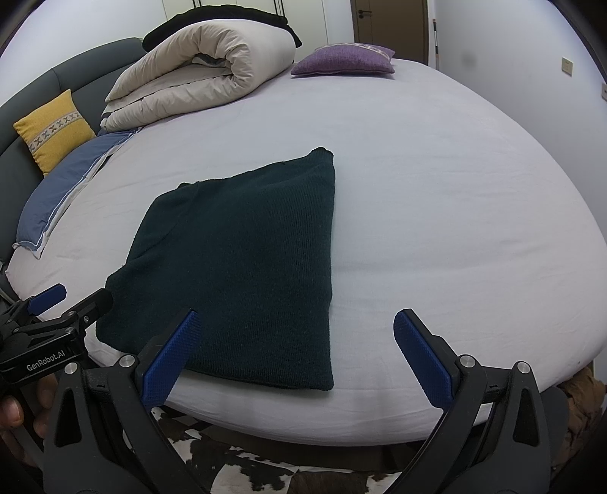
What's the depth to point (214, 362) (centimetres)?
The estimated depth of point (214, 362) from the camera is 16.3 centimetres.
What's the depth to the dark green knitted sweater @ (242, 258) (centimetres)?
The estimated depth of the dark green knitted sweater @ (242, 258) from the camera is 20.6 centimetres.
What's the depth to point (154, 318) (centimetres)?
The estimated depth of point (154, 318) from the camera is 18.0 centimetres.
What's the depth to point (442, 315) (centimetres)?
The estimated depth of point (442, 315) from the camera is 18.2 centimetres.
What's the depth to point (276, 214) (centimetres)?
The estimated depth of point (276, 214) from the camera is 22.7 centimetres.
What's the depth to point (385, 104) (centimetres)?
The estimated depth of point (385, 104) from the camera is 50.0 centimetres.
